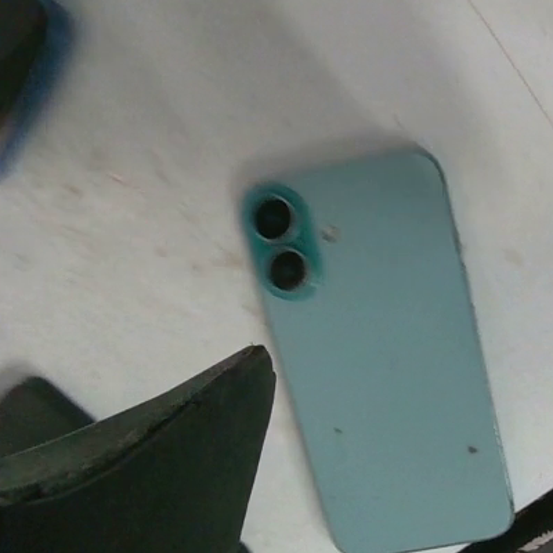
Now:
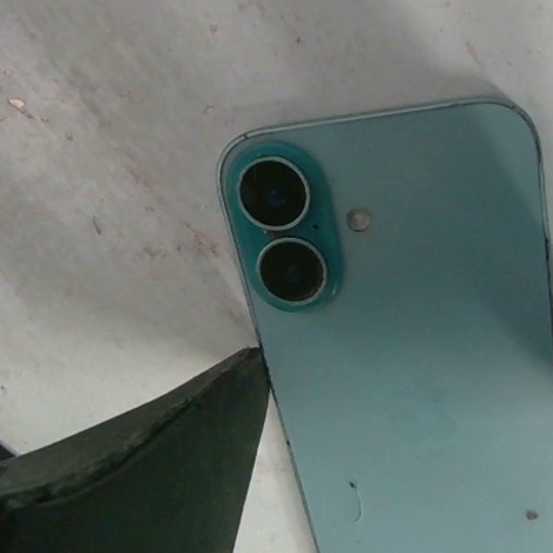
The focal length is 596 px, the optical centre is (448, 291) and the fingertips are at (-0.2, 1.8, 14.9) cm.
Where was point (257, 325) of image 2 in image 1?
[266, 311]
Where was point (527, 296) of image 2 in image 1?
[451, 281]
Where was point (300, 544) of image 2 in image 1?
[304, 487]
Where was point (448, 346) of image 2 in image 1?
[399, 319]
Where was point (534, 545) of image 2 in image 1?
[477, 475]
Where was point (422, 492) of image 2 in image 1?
[390, 435]
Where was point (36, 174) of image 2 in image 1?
[124, 220]
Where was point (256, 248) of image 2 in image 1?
[264, 255]
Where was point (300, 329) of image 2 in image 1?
[295, 311]
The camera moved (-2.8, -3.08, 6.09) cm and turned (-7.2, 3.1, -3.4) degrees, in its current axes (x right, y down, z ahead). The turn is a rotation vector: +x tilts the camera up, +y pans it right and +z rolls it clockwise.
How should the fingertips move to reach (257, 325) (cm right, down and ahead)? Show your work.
Same point in image 1: (266, 311)
Lens distortion: small
Corrected for the turn = (266, 311) rotated by (7.2, -3.1, 3.4) degrees = (230, 224)
Parallax in y = 224 - 325 = -101 px
Pixels from centre = 224 - 291 = -67 px
Depth = (focal length * move down - pixels from centre * move ahead) / parallax = (596 * (-3.08) - (-67) * 6.09) / (-101) = (-1835.68 - (-408.03)) / (-101) = -1427.65 / (-101) = 14.1 cm
Right of the camera = (x - centre x) * depth / focal length = (257 - 448) * 14.1 / 596 = -4.5 cm
Down from the camera = (y - centre y) * depth / focal length = (325 - 291) * 14.1 / 596 = 0.8 cm
Offset = (right, down, depth) - fingertips = (-4.5, 0.8, 14.1) - (-0.2, 1.8, 14.9) = (-4.3, -1.0, -0.8) cm
Between the fingers? maybe
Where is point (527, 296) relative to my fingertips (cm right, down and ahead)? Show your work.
Same point in image 1: (451, 281)
Lens distortion: small
Corrected for the turn = (451, 281) rotated by (7.2, -3.1, 3.4) degrees = (421, 205)
Parallax in x = 421 - 527 = -106 px
Pixels from centre = 421 - 448 = -27 px
Depth = (focal length * move right - pixels from centre * move ahead) / parallax = (596 * (-2.8) - (-27) * 6.09) / (-106) = (-1668.8 - (-164.43)) / (-106) = -1504.37 / (-106) = 14.2 cm
Right of the camera = (x - centre x) * depth / focal length = (527 - 448) * 14.2 / 596 = 1.9 cm
Down from the camera = (y - centre y) * depth / focal length = (296 - 291) * 14.2 / 596 = 0.1 cm
Offset = (right, down, depth) - fingertips = (1.9, 0.1, 14.2) - (-0.2, 1.8, 14.9) = (2.1, -1.7, -0.7) cm
Between the fingers? maybe
